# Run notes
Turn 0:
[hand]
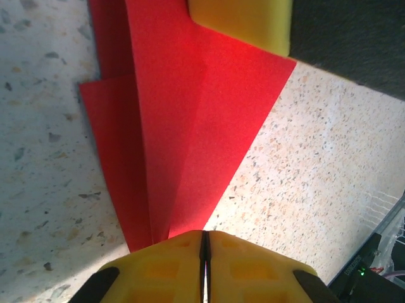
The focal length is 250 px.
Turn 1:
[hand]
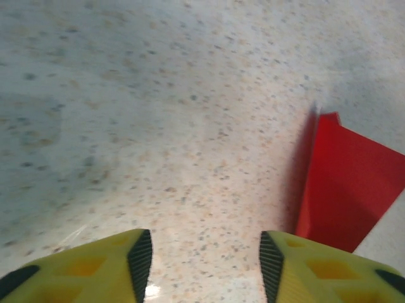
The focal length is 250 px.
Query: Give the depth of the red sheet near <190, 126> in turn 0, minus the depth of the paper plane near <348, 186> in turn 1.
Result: -3.6 in
